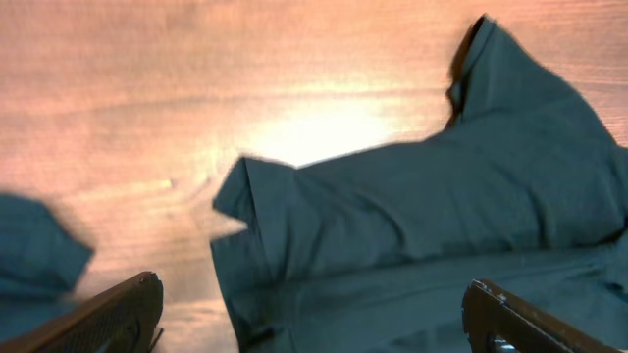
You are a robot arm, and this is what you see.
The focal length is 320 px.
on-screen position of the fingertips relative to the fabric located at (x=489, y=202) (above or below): below
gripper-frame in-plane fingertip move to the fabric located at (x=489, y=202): right: 21 centimetres; down: 12 centimetres
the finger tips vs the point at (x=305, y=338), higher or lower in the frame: higher
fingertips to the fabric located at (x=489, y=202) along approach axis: 25 centimetres
